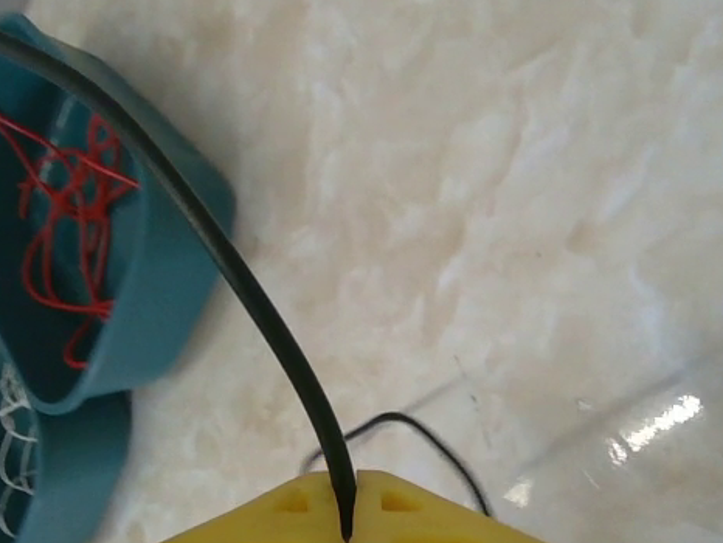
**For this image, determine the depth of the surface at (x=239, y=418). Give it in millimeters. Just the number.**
323

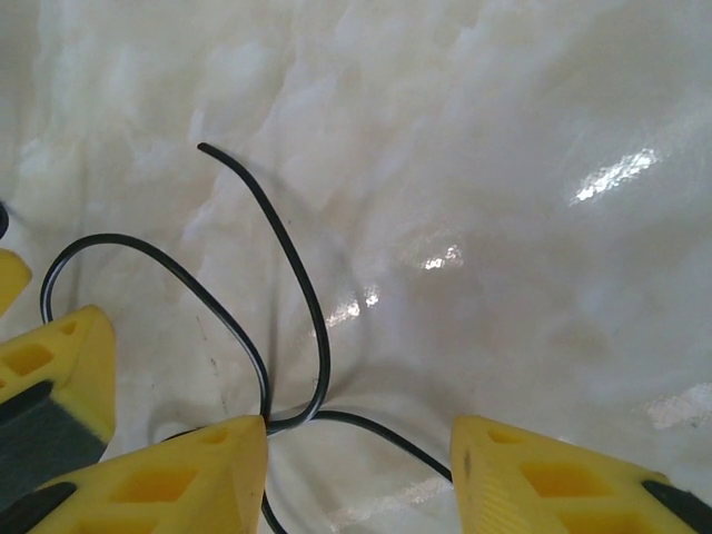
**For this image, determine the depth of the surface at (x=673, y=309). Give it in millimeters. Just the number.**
110

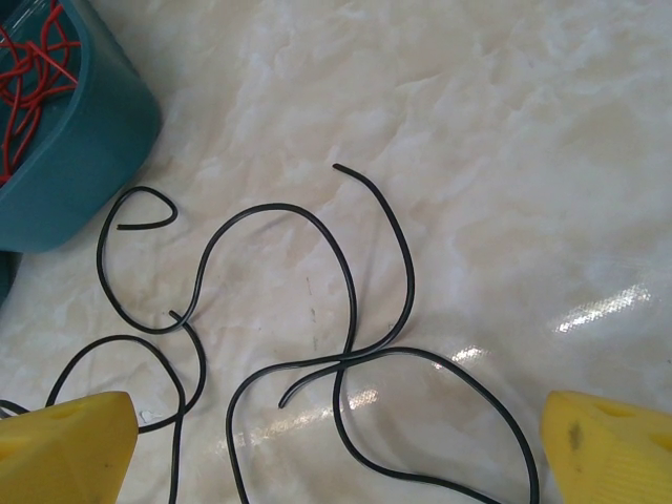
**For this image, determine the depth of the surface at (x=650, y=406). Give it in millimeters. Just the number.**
153

